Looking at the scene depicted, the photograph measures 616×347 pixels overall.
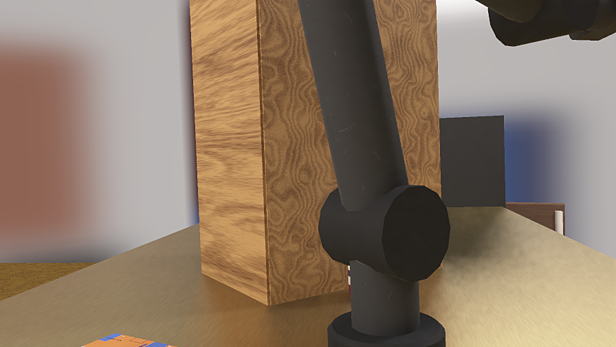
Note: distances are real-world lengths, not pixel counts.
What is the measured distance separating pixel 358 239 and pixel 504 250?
592 millimetres

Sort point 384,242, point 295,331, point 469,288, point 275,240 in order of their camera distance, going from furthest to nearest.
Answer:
point 469,288 > point 275,240 > point 295,331 > point 384,242

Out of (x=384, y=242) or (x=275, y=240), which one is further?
(x=275, y=240)

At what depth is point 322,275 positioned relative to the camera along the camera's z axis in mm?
657

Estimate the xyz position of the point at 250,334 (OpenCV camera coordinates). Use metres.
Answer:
(-0.060, 0.167, 0.520)

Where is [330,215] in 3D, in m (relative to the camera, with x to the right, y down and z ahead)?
(0.019, 0.037, 0.432)

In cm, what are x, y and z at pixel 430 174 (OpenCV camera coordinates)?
(18.6, 0.2, 76.2)

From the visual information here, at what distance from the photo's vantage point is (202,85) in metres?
0.760

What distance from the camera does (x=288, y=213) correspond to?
2.057ft

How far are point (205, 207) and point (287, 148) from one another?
0.219 m

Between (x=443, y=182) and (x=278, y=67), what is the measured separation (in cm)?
107.7

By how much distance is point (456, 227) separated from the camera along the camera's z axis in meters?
1.170

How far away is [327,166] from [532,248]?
46.9cm

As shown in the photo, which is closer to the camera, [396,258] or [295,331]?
[396,258]

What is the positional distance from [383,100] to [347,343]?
195mm

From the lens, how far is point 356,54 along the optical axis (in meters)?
0.379

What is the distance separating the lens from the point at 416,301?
0.419 meters

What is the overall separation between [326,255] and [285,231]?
73 millimetres

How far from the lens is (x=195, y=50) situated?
77.7 centimetres

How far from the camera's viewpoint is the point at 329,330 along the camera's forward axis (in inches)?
16.96

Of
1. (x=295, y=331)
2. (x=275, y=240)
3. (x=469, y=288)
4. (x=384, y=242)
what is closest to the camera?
(x=384, y=242)

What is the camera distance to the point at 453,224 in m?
1.225

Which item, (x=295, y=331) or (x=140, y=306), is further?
(x=140, y=306)
